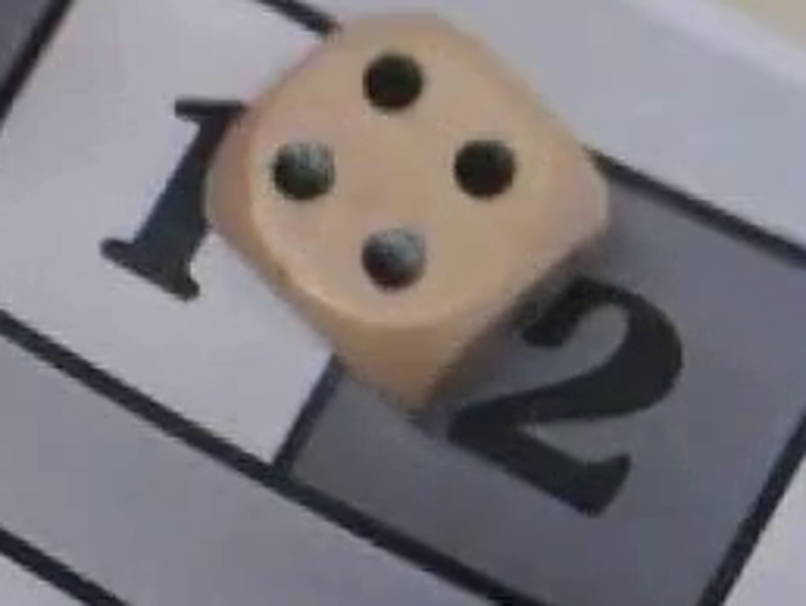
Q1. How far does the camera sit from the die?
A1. I'd estimate 13.6 centimeters.

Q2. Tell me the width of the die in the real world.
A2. Just about 2.9 centimeters.

